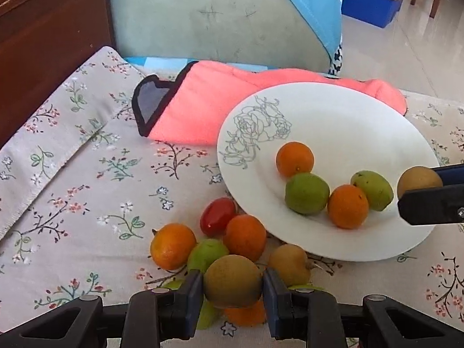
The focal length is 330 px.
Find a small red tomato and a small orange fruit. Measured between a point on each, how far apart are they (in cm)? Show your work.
Small red tomato: at (218, 213), depth ≈ 22.9 cm
Small orange fruit: at (346, 207), depth ≈ 22.3 cm
Gap across the image ≈ 9.0 cm
Depth gap = 22.9 - 22.3 = 0.6 cm
Distance = √(gap across the image² + depth gap²) = √(9.0² + 0.6²) = 9.0 cm
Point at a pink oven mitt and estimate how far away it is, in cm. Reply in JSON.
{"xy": [187, 111], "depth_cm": 30.0}
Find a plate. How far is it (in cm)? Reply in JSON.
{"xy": [351, 133], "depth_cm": 30.5}
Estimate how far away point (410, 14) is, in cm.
180.3
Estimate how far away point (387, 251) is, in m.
0.216
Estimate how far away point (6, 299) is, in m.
0.191
